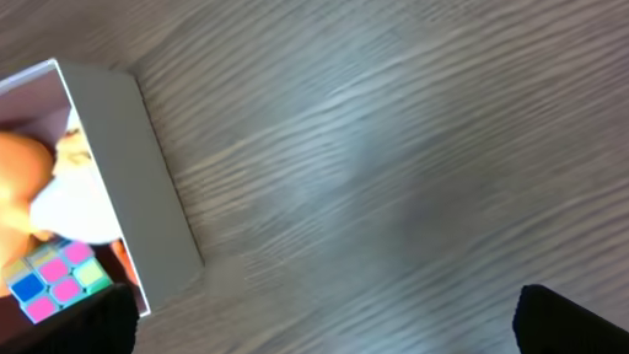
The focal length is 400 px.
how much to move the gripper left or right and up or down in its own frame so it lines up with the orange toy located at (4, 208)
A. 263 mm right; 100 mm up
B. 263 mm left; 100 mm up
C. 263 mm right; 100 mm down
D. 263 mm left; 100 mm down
D
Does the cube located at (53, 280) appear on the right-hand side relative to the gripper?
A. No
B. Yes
A
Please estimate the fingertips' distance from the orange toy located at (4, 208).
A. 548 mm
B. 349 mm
B
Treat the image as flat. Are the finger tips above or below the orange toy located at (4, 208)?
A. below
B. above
A
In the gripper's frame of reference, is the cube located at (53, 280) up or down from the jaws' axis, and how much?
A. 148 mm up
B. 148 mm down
B
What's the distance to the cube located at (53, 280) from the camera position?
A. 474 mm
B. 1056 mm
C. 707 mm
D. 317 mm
D
